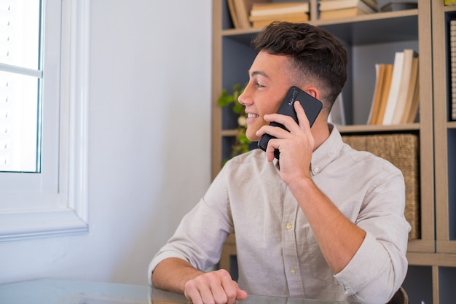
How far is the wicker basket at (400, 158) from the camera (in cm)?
198.5
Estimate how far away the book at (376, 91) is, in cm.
212.1
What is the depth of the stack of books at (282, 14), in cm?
224.4
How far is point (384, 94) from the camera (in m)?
2.11
